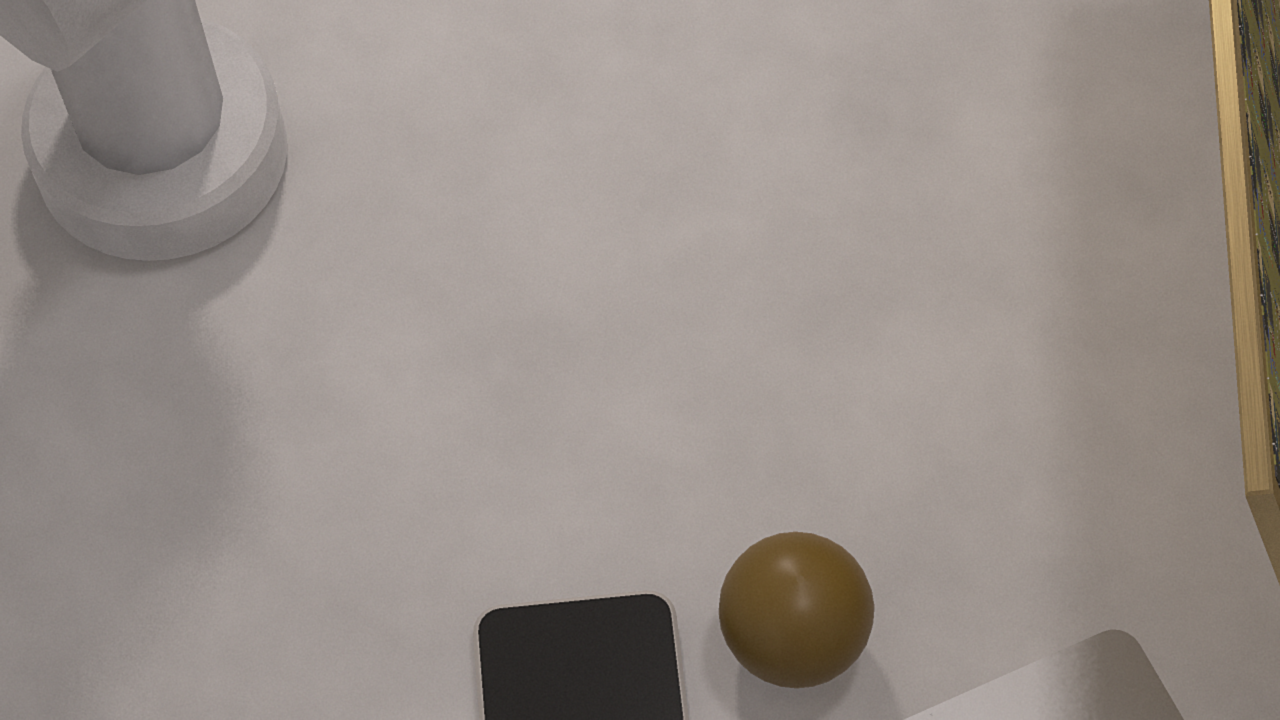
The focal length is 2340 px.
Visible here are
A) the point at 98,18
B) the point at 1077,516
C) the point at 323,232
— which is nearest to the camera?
the point at 98,18

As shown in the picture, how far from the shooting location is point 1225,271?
953mm

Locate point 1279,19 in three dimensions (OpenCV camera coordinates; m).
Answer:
(0.252, -0.134, 0.924)

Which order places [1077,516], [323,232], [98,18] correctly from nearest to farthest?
[98,18]
[1077,516]
[323,232]

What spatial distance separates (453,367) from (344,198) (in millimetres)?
93

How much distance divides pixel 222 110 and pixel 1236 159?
1.379ft

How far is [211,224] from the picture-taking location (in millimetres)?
944

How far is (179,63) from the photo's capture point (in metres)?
0.893

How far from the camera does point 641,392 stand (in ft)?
3.048

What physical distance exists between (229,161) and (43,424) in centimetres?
12.8

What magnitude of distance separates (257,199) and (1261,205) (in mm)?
411

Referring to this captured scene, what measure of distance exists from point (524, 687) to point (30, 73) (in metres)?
0.356

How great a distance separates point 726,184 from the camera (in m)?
0.975

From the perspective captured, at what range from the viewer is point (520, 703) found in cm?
85.9

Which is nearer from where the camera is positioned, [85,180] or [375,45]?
[85,180]

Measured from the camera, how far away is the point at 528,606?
0.877 m

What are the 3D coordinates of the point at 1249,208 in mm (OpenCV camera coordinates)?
(188, -47, 723)

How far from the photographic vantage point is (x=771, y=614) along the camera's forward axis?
0.828 metres

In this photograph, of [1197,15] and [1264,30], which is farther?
[1197,15]

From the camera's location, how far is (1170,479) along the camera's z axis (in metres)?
0.909

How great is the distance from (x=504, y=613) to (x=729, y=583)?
0.294 feet

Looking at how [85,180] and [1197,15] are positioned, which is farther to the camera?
[1197,15]

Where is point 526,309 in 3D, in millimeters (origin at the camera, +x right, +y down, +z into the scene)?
(-46, -20, 947)
